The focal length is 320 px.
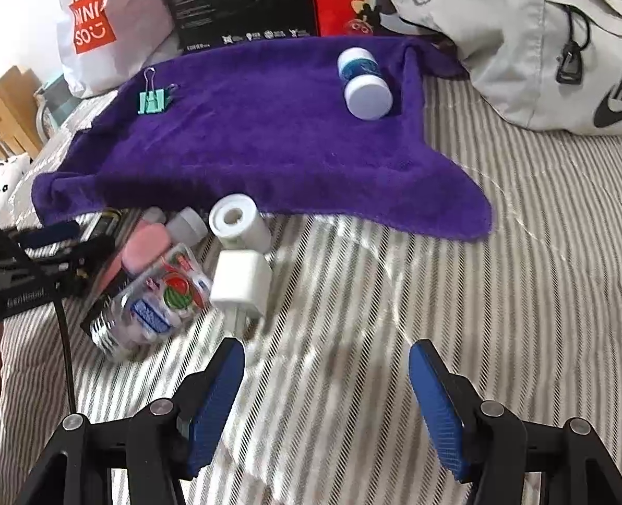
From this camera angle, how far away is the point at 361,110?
0.234 m

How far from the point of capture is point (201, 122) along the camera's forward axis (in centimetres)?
27.8

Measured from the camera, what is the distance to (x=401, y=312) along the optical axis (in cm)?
16.3

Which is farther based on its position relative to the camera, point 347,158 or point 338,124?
point 338,124

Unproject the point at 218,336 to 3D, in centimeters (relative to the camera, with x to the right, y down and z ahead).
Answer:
(-5.2, 4.7, 17.1)

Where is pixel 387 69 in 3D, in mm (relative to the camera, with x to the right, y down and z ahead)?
(72, -180, 271)

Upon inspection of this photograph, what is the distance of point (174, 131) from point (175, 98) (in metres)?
0.076

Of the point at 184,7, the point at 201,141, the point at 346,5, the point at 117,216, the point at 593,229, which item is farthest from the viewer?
the point at 184,7

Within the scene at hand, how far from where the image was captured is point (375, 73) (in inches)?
8.84

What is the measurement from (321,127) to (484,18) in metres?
0.171

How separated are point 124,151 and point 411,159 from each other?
28.1cm

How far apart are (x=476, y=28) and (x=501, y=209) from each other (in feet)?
0.508

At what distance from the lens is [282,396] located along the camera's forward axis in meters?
0.149

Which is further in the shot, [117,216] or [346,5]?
[346,5]

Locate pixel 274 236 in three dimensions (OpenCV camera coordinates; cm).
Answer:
(-2.3, -1.0, 20.1)

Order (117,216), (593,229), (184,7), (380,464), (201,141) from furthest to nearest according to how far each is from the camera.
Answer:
1. (184,7)
2. (201,141)
3. (117,216)
4. (593,229)
5. (380,464)

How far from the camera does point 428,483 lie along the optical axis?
11.5 cm

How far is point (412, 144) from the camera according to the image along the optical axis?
18.0 cm

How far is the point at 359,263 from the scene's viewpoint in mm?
182

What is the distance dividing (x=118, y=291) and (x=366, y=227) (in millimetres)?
155

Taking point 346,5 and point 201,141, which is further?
point 346,5

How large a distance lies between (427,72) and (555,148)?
14.8 cm

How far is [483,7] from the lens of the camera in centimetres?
17.3
